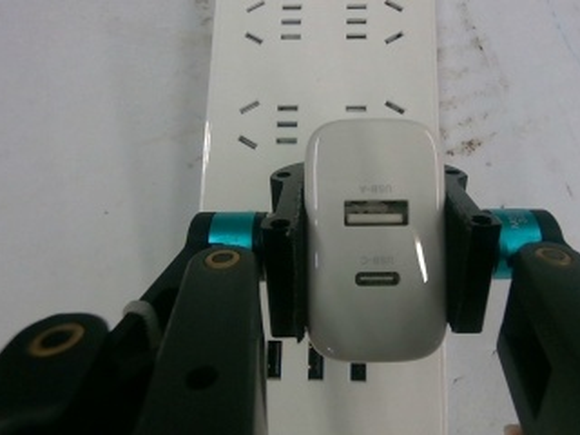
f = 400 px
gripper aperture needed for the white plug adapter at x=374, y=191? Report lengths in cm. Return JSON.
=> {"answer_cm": 3.3}
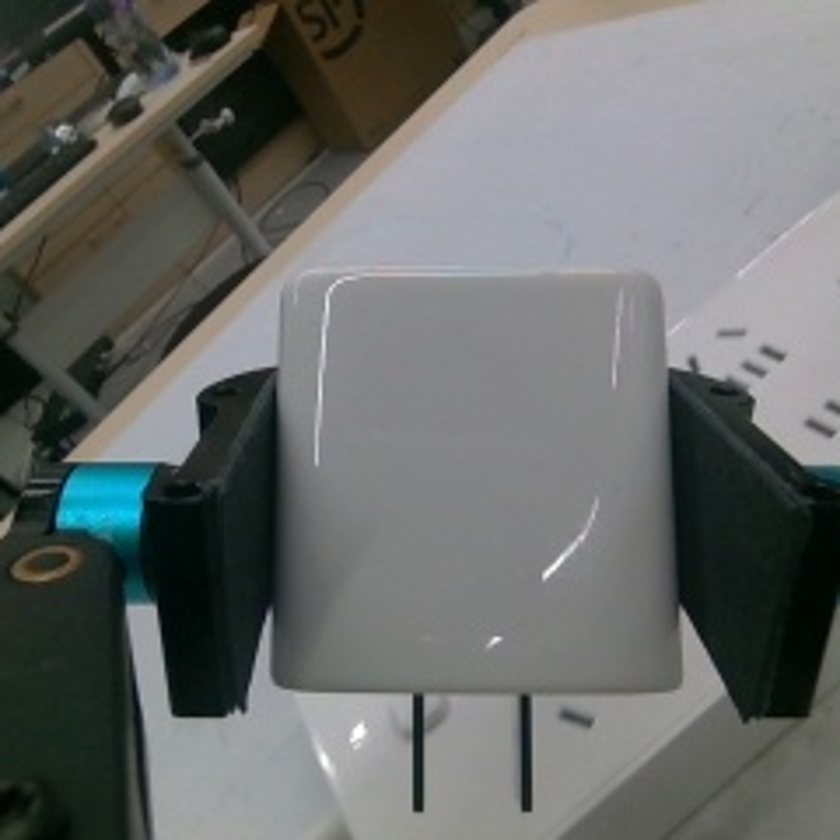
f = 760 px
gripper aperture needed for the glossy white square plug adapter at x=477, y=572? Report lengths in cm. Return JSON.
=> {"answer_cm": 4.1}
